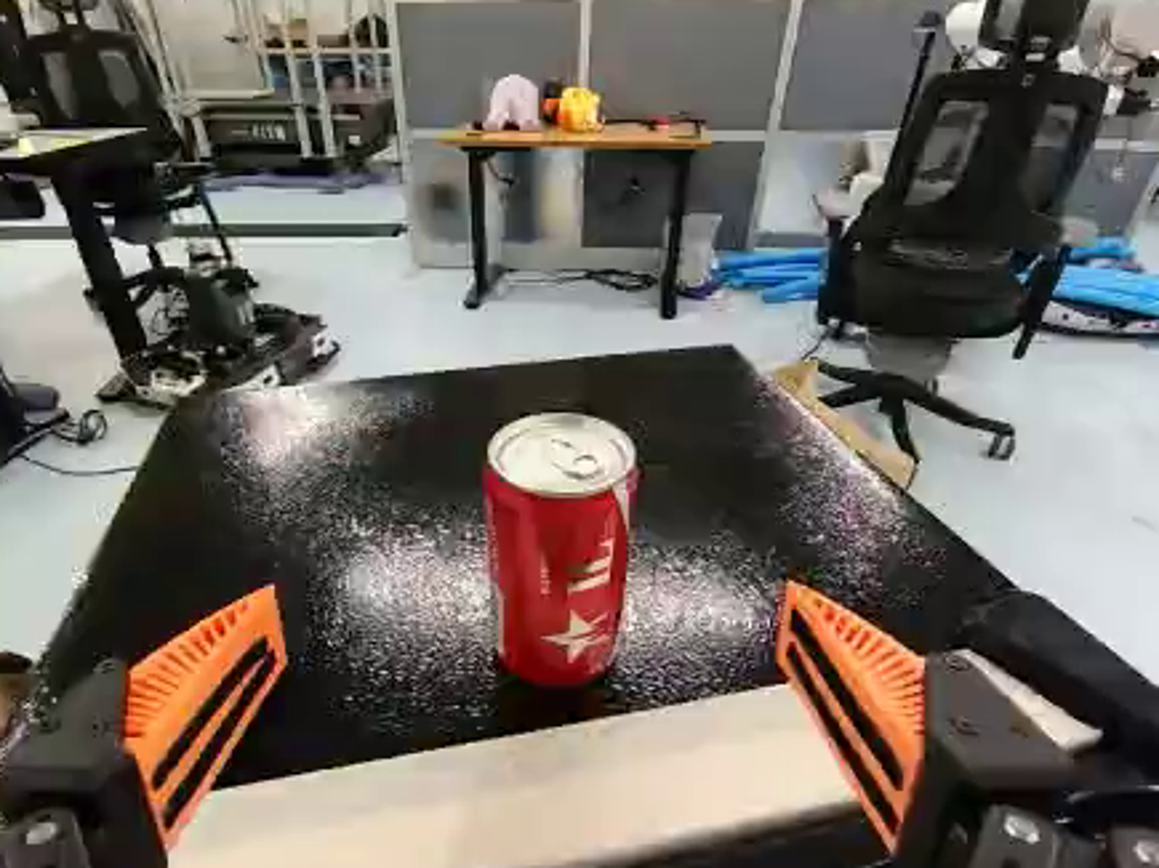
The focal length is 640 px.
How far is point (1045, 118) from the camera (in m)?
1.42
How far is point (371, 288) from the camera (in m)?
3.21
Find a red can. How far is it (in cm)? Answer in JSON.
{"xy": [560, 467], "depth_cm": 22.8}
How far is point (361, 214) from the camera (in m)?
4.52
